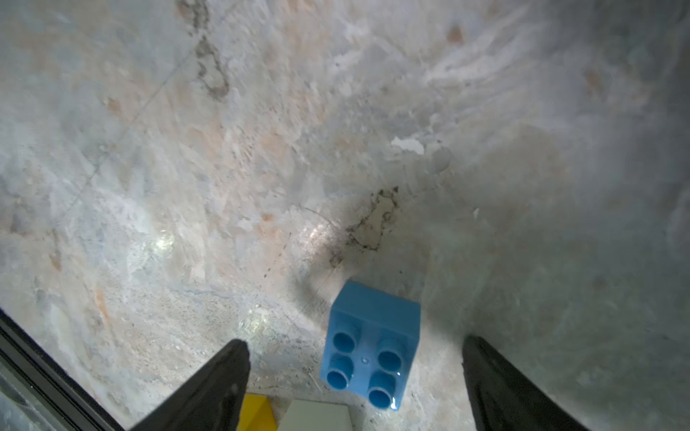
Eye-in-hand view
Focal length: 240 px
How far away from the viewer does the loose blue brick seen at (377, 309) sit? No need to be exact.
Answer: 9 cm
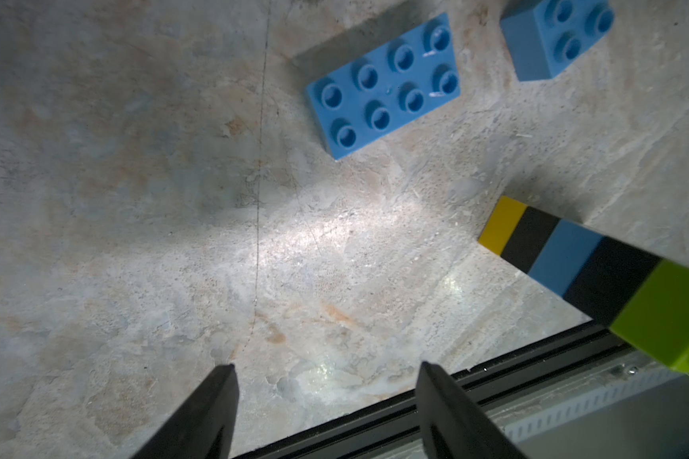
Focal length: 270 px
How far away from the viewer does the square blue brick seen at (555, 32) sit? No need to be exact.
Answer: 12 cm
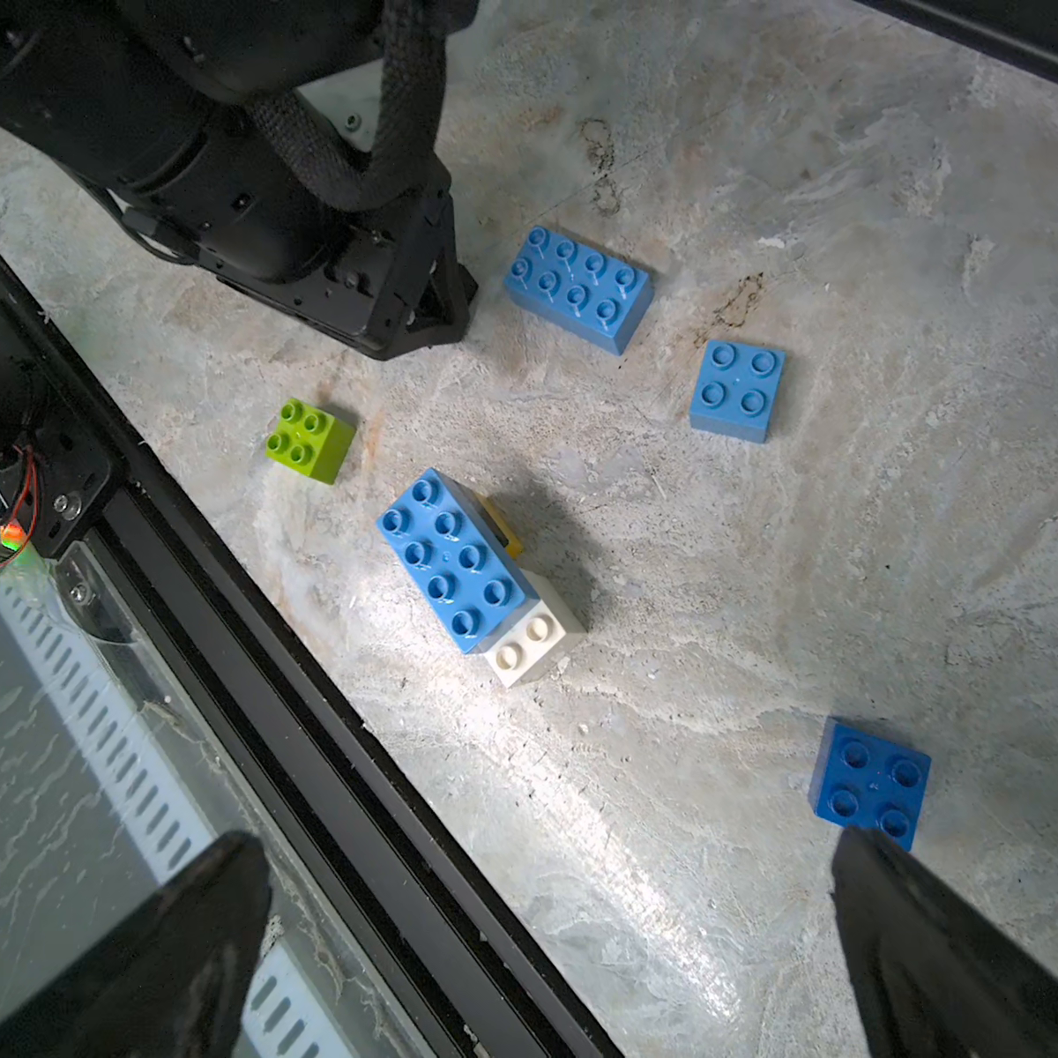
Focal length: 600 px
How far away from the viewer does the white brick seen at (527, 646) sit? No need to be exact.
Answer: 23 cm
